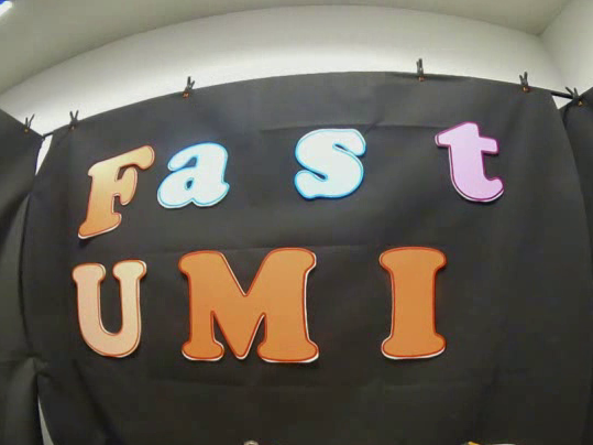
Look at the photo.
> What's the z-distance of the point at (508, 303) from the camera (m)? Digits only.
0.772
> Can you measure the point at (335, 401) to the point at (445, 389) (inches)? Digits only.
11.5
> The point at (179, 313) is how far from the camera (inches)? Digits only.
34.8
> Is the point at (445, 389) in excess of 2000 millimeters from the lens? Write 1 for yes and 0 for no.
0
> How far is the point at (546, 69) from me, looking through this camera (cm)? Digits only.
105.7
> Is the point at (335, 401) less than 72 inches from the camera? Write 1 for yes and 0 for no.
1
